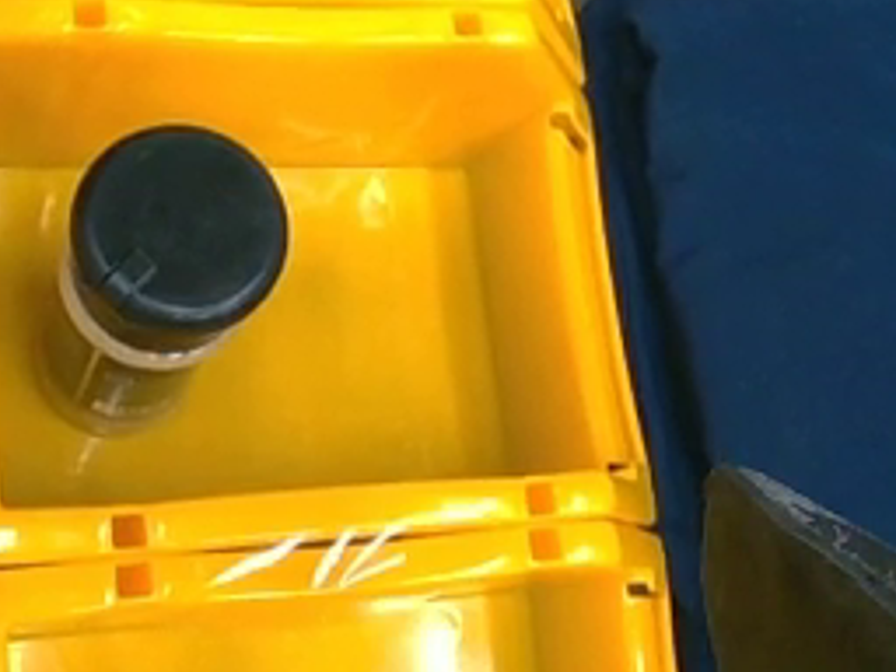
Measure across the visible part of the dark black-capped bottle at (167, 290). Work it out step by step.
Physical size ≈ 3.6 cm
Endpoints: (72, 210), (222, 336)
Apparent size = sqrt((222 - 72)^2 + (336 - 210)^2) = 196 px
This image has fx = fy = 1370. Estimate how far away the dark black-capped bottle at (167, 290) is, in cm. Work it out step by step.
Distance = focal length * physical size / apparent size = 1370 * 3.6 / 196 = 25.2 cm
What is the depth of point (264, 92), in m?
0.327
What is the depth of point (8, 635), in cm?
25.8
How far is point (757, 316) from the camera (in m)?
0.371
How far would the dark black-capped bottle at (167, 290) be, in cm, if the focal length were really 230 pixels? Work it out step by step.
Distance = focal length * physical size / apparent size = 230 * 3.6 / 196 = 4.2 cm
